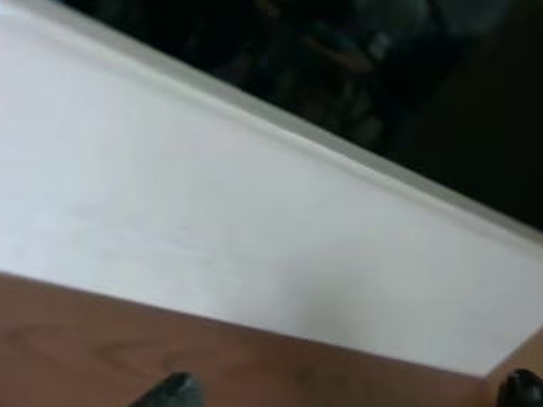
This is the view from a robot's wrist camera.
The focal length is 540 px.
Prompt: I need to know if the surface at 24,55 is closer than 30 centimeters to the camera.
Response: Nope.

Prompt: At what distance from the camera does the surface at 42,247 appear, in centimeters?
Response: The estimated depth of the surface at 42,247 from the camera is 79.6 centimeters.

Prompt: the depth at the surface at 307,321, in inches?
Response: Relative to the camera, the surface at 307,321 sits at a depth of 38.9 inches.

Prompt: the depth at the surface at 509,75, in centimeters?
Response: The surface at 509,75 is at a depth of 85.3 centimeters.

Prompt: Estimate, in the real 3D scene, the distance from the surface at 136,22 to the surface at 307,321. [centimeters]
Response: Between the surface at 136,22 and the surface at 307,321, the distance is 57.2 centimeters.

